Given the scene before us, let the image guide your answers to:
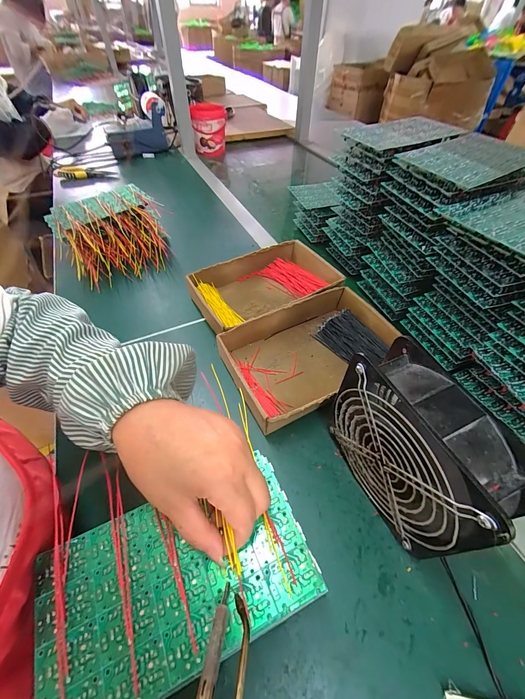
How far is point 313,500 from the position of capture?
30.6 cm

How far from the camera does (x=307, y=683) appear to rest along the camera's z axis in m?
0.224

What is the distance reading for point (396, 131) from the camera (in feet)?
1.502

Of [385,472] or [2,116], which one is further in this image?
[2,116]

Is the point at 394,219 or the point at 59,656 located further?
the point at 394,219

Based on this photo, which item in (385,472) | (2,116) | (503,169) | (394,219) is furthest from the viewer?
(2,116)

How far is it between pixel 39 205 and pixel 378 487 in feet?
5.003

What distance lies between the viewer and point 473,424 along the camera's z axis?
201 mm

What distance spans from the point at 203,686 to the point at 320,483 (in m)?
0.199

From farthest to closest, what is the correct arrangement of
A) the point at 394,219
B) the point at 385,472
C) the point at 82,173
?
the point at 82,173 > the point at 394,219 > the point at 385,472

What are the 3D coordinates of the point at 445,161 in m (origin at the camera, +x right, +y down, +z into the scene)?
(0.229, -0.235, 0.360)

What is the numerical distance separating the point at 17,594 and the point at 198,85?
4.829ft

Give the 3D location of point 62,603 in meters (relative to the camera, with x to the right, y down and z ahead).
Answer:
(-0.132, 0.167, 0.189)

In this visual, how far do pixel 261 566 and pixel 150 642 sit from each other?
79mm

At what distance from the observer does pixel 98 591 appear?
194 millimetres

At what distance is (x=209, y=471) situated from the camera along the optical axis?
17.5cm

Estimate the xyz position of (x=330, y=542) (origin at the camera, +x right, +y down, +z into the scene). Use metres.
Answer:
(0.067, 0.189, 0.282)

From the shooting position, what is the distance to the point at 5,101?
112.2 centimetres

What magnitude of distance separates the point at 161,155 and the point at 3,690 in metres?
1.244

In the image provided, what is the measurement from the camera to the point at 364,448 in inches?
10.92

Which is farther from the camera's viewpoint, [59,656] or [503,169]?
[503,169]

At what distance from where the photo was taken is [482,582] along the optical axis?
0.262 meters

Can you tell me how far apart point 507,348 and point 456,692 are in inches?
12.18
